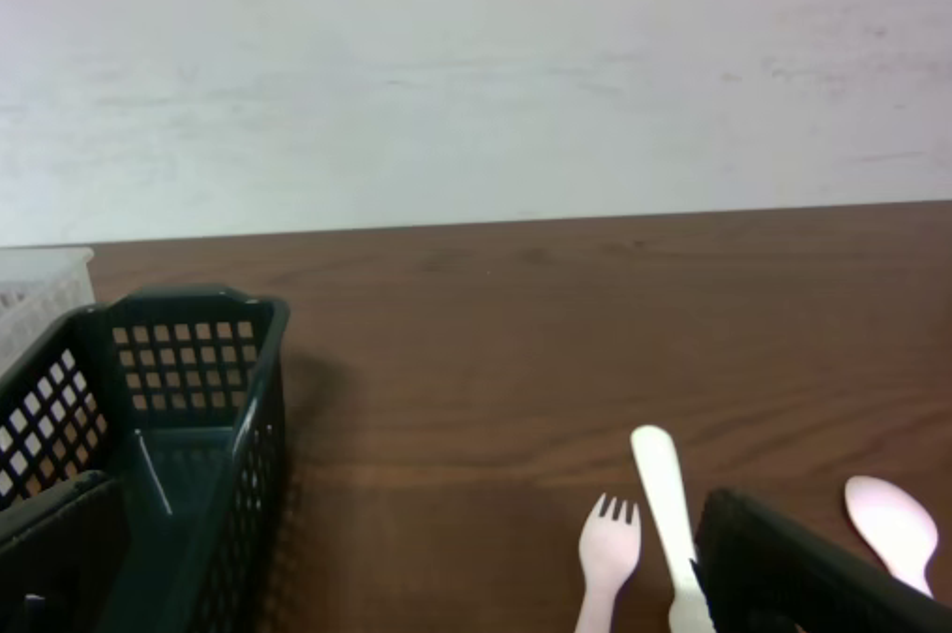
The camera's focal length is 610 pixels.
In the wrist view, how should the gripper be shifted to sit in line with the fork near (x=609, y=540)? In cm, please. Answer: About 9.2 cm to the right and 14.0 cm down.
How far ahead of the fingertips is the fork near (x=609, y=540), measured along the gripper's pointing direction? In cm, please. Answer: Around 13.5 cm to go.
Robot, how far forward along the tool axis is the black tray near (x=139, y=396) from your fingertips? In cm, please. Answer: Estimated 23.7 cm.
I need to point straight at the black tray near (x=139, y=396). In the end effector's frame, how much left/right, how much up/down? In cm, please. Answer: The alignment correction needed for the black tray near (x=139, y=396) in gripper coordinates is 16.2 cm to the left and 13.0 cm down.
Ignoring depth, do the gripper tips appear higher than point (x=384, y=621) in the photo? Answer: Yes.
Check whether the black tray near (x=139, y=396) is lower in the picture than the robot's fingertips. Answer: No.
